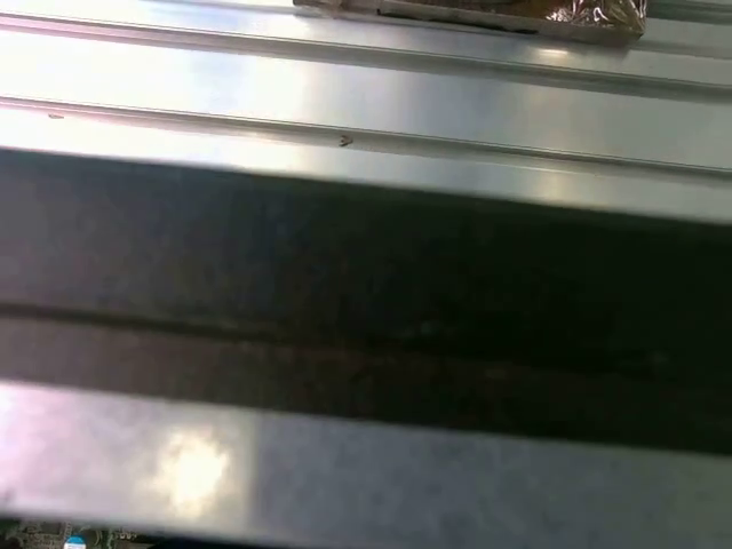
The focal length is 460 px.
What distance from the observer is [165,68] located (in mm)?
209

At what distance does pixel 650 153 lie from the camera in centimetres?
20.7

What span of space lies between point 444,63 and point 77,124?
172 millimetres

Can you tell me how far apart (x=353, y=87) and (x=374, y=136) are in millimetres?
25

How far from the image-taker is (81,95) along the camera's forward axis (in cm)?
20.6

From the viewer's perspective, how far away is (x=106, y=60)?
0.208 meters

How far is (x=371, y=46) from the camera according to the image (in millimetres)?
210

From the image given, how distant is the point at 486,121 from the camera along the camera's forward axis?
0.686 feet

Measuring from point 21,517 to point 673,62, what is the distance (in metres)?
0.338

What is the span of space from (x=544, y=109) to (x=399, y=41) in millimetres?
75

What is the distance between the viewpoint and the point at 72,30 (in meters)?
0.210

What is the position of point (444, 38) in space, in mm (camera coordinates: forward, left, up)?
(211, -38, 113)

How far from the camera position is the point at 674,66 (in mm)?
212

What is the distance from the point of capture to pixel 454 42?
211 mm

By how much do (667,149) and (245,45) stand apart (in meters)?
0.202

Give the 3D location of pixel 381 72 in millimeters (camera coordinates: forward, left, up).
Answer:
(210, -8, 96)

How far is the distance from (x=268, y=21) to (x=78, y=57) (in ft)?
0.294

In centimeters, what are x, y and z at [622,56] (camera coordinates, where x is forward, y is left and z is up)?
(21.2, -12.3, 10.5)
